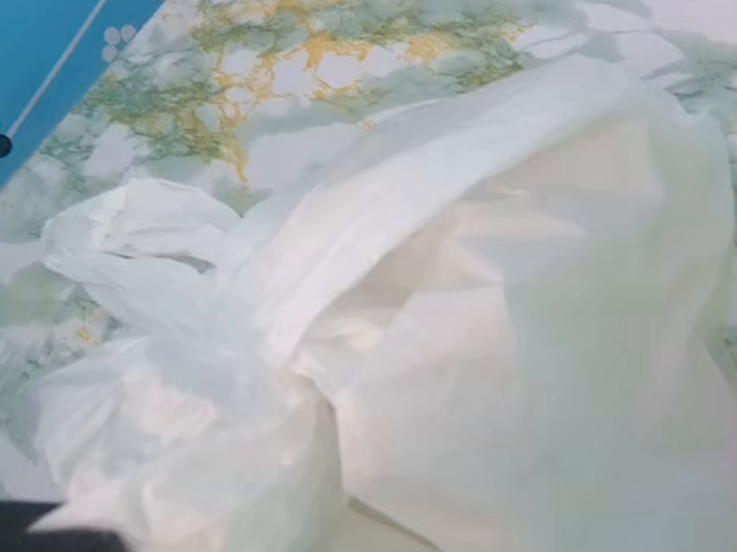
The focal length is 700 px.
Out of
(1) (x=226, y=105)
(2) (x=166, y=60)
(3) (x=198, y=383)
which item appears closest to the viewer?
(3) (x=198, y=383)

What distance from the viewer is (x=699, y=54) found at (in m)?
0.328

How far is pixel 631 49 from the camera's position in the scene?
34.8 centimetres

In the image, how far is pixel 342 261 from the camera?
6.10 inches

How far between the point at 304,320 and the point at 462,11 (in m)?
0.319

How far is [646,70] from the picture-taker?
337 mm

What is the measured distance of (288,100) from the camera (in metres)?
0.447

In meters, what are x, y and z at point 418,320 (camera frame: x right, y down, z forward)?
(0.012, 0.009, 0.148)

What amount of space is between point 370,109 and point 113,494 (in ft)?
1.005

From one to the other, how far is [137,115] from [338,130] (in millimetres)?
169

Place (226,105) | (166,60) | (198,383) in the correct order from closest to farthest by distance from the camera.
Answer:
(198,383), (226,105), (166,60)

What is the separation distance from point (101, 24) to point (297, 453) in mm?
565

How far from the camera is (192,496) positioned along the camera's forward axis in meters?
0.142

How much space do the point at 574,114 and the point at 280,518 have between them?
11.0 centimetres

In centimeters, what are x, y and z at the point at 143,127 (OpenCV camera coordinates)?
(-14.7, -9.7, 49.8)

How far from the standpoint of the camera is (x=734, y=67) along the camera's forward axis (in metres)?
0.315

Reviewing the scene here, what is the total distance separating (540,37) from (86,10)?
0.406 metres

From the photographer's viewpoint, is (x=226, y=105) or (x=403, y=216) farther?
(x=226, y=105)

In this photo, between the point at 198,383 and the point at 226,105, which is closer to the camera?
the point at 198,383

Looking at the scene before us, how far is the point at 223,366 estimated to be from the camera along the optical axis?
0.508ft

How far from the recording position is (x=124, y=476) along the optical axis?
0.463 ft

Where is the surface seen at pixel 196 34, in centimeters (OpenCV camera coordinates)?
(-12.1, -16.8, 52.7)

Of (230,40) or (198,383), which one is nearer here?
(198,383)
